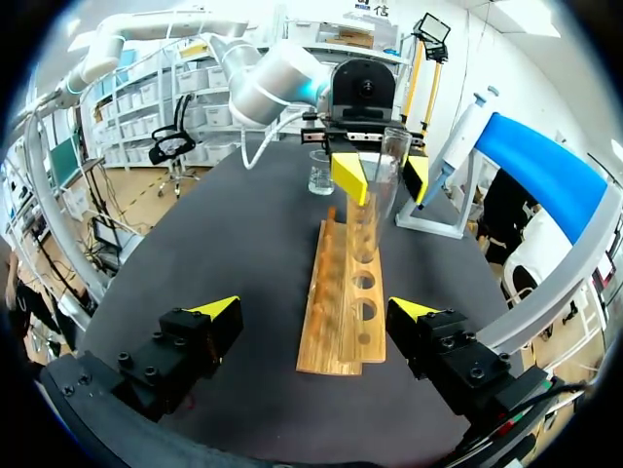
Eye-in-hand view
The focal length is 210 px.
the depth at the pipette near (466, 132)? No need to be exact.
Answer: 20 centimeters
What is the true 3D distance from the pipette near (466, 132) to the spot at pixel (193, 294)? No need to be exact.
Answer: 43 centimeters
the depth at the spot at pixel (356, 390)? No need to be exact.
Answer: 16 centimeters
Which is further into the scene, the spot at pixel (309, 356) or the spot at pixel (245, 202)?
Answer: the spot at pixel (245, 202)
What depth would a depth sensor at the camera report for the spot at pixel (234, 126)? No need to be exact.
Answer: 172 centimeters
